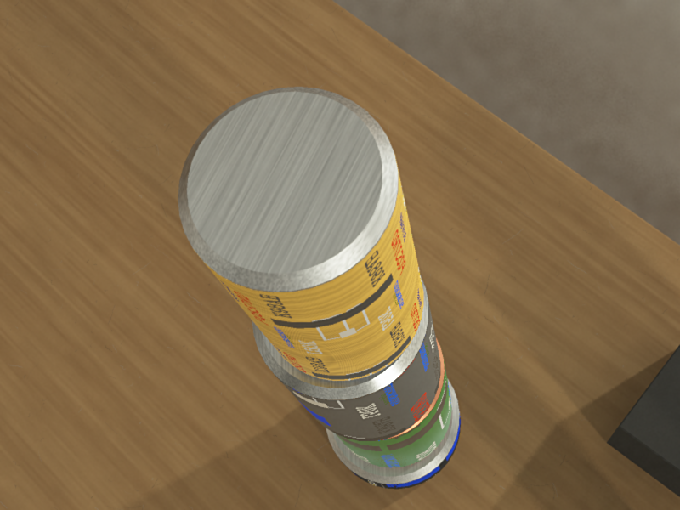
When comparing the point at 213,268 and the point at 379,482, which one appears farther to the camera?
the point at 379,482

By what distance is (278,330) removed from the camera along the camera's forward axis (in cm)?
30.9

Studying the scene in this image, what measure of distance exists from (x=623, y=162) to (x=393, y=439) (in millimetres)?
773

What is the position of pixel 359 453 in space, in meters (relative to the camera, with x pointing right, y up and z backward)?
(0.012, -0.114, -0.541)

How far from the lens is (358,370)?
35.7 centimetres

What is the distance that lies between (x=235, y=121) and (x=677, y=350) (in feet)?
1.205

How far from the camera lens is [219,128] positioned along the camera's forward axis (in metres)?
0.282

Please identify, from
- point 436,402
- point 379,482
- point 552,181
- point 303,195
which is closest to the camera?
point 303,195

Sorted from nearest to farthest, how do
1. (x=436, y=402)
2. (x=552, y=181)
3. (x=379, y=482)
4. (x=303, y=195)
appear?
(x=303, y=195) < (x=436, y=402) < (x=379, y=482) < (x=552, y=181)

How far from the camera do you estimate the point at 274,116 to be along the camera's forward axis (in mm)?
280

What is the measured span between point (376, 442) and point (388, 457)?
0.178 ft

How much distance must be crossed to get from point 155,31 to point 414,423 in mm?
437

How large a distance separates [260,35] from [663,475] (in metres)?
0.439

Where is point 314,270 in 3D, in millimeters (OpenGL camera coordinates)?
(-7, -4, -262)

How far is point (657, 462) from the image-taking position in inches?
21.56

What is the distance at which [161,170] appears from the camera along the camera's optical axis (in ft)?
2.344

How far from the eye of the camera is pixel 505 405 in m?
0.615

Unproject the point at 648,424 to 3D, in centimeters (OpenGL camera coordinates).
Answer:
(17.8, -9.7, -54.0)

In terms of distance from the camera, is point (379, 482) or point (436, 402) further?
point (379, 482)

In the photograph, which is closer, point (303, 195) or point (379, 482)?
point (303, 195)

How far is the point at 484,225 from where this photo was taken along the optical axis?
0.660 m

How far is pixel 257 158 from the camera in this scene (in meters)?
0.276
